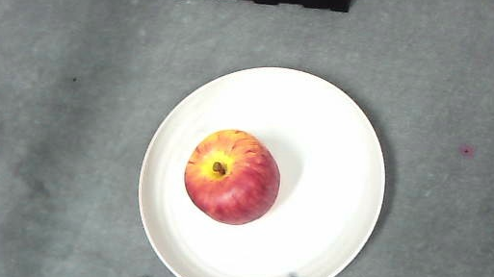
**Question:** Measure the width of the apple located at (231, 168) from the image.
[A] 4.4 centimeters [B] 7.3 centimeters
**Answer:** [B]

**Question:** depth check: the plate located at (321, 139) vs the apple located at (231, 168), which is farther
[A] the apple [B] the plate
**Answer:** [B]

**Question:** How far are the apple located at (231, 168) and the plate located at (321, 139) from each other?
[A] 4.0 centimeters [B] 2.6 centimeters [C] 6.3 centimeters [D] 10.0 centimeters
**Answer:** [D]

